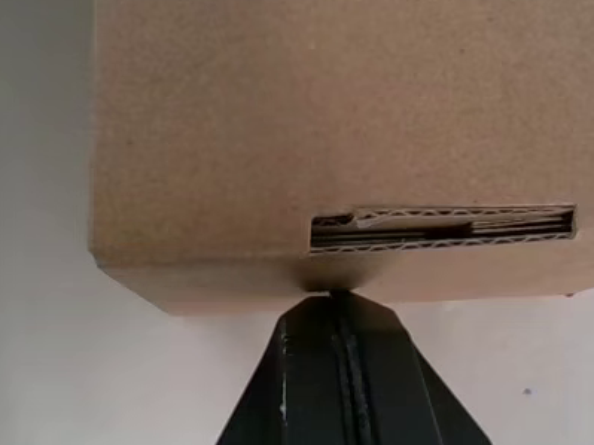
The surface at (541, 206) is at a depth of 6.9 cm.
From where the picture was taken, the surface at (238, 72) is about 6.9 cm away.
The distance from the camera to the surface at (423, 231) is 7.0 cm.
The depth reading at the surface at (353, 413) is 6.2 cm.
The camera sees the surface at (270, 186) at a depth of 6.6 cm.
